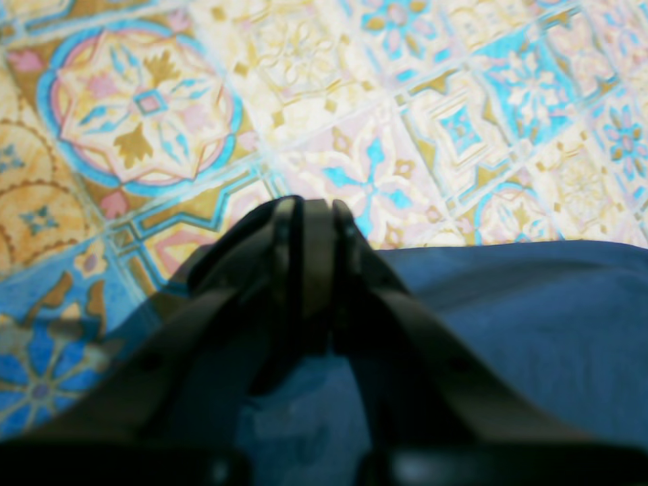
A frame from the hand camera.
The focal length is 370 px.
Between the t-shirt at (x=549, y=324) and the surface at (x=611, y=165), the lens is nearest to the t-shirt at (x=549, y=324).
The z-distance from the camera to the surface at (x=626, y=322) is 25.8 cm.
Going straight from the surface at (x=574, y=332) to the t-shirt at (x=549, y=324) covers 2.3 cm.
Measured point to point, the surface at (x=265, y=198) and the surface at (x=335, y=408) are 10.5 cm apart.
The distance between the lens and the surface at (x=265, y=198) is 18.6 cm.
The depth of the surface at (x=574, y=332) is 23.8 cm.
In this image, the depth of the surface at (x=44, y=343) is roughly 13.9 cm.
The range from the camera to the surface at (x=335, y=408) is 16.4 cm.
